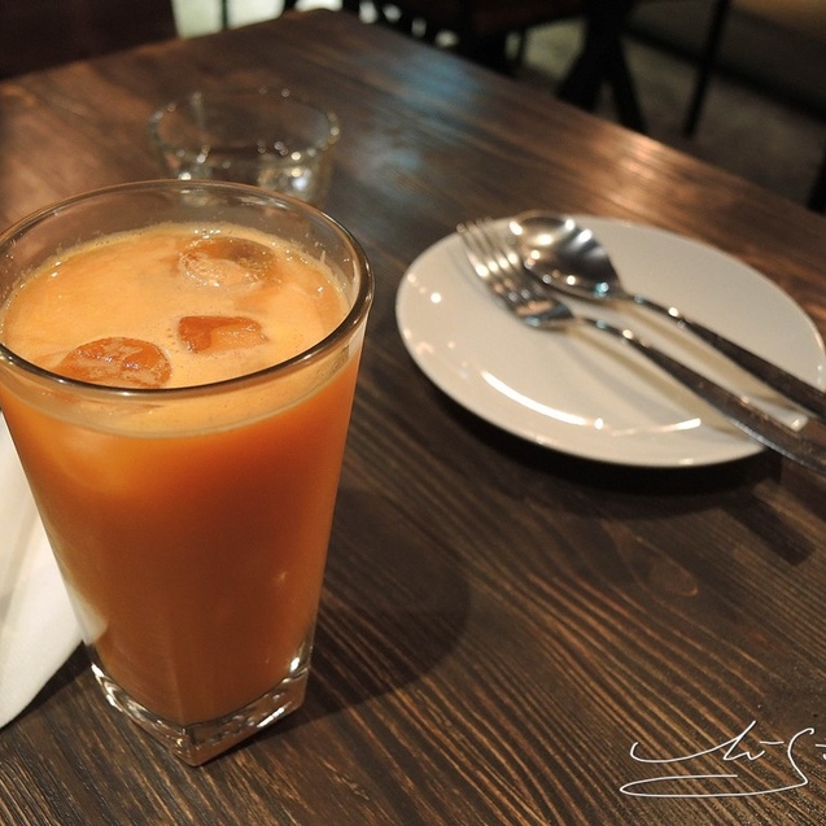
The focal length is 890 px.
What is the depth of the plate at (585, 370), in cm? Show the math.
Edges: (395, 292), (824, 384)
Physical size ≈ 20.2 cm
Apparent size = √((824 - 395)² + (384 - 292)²) = 439 px
Depth = focal length × physical size / apparent size = 890 × 20.2 / 439 = 41.0 cm
